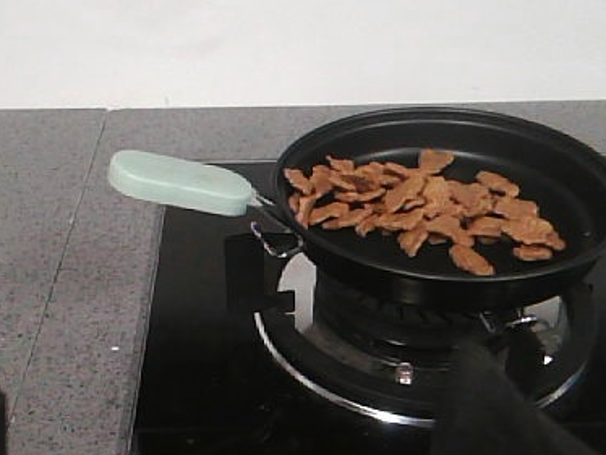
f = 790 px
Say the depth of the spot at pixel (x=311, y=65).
Around 653 mm.
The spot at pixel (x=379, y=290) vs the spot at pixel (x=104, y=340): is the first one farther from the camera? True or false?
false
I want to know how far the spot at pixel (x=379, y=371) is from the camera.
Roughly 389 mm.
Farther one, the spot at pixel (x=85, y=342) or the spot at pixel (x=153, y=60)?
The more distant is the spot at pixel (x=153, y=60).
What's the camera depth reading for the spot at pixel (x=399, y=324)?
About 387 mm.
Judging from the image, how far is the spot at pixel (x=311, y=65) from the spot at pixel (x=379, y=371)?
Straight line: 333 mm.
